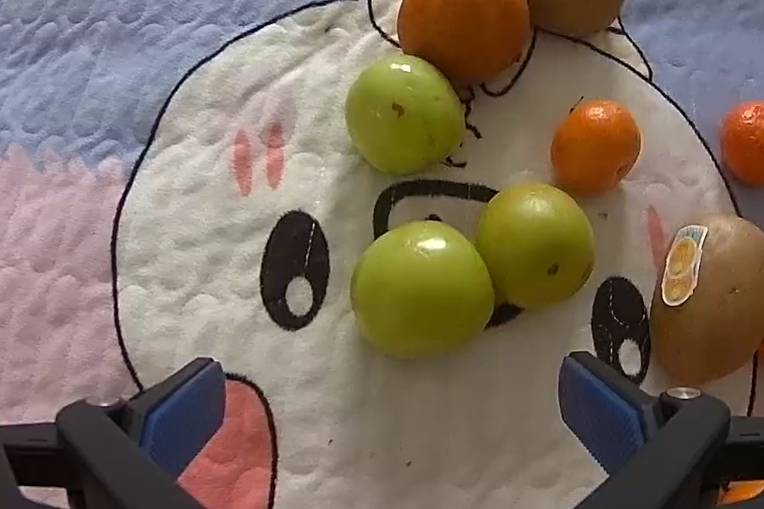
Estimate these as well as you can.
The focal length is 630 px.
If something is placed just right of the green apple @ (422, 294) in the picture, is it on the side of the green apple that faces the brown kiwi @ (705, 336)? yes
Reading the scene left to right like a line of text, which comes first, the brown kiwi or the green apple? the green apple
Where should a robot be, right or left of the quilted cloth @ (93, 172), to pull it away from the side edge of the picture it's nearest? right
